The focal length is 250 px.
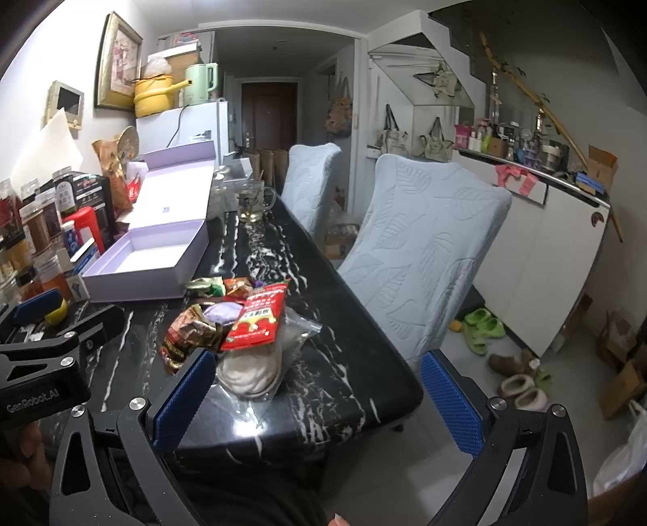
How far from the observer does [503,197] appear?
0.353 meters

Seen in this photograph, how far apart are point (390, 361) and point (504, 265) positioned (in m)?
1.409

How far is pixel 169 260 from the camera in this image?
0.465m

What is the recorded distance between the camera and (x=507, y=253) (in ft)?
3.842

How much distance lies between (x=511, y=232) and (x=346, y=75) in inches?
79.89

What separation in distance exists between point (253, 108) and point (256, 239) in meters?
3.764

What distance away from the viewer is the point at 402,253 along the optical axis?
594mm

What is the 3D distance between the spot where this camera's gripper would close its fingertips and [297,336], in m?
0.151

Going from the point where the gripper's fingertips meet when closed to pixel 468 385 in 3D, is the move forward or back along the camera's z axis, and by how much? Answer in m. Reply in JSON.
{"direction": "back", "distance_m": 0.055}

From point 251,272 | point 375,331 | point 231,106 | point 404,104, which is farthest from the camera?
point 231,106

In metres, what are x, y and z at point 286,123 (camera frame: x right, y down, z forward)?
(-0.507, -2.469, 3.463)

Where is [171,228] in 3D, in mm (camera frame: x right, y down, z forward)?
(-344, -112, 506)

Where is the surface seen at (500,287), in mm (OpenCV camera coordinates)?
(1138, 67, 1257)

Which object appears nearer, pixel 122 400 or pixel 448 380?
pixel 448 380

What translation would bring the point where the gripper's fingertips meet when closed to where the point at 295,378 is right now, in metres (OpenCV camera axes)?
(-0.026, 0.074, 0.123)

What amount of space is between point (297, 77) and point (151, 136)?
3.329m

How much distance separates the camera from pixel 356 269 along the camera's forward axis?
28.35 inches

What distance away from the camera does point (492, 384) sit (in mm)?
967

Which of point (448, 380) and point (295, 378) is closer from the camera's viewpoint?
point (448, 380)

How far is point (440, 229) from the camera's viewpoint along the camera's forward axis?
1.670ft

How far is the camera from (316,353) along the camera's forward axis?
0.932 ft

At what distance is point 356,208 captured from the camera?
2256mm

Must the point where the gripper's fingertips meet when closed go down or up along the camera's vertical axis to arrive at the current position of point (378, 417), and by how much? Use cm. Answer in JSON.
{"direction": "down", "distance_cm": 10.3}

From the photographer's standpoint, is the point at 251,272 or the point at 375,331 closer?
the point at 375,331

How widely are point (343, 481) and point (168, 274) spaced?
2.805 ft

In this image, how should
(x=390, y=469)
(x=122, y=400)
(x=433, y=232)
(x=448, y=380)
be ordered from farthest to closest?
1. (x=390, y=469)
2. (x=433, y=232)
3. (x=122, y=400)
4. (x=448, y=380)

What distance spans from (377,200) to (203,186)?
48.4 centimetres
